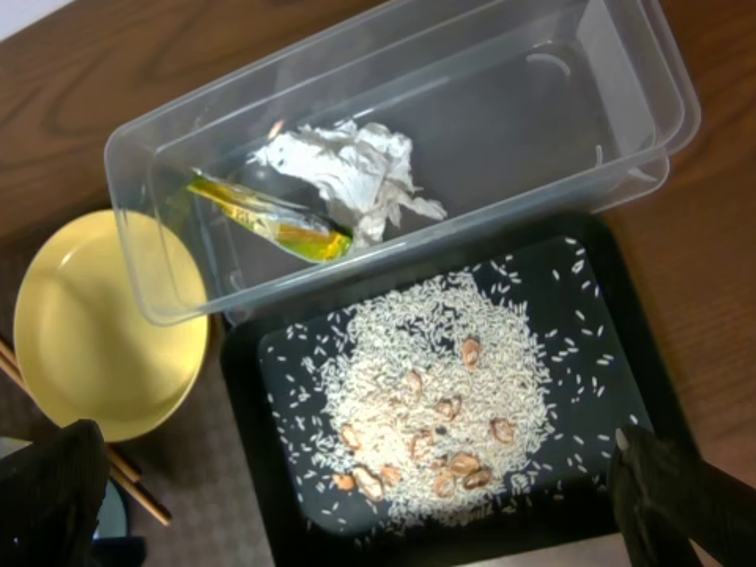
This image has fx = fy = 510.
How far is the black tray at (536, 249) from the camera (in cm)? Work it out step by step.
Actual size ≈ 28.5 cm
Opposite edges: (250, 464), (657, 354)
Size in the image = √((657 - 250)² + (464 - 354)²) = 422 px
Depth = focal length × actual size / size in the image = 510 × 28.5 / 422 = 34.4 cm
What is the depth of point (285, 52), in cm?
31.3
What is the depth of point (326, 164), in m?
0.367
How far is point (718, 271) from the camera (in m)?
0.320
